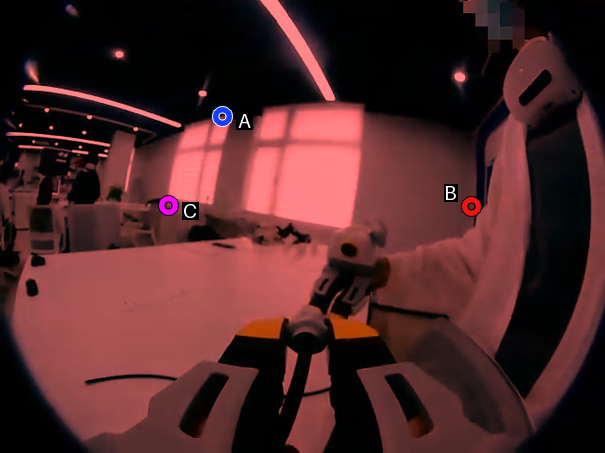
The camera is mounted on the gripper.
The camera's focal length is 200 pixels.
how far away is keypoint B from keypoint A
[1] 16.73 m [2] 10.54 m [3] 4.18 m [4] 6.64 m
3
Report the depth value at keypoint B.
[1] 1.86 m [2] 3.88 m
1
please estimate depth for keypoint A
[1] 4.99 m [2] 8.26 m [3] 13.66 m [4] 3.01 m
4
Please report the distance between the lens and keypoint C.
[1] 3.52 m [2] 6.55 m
1
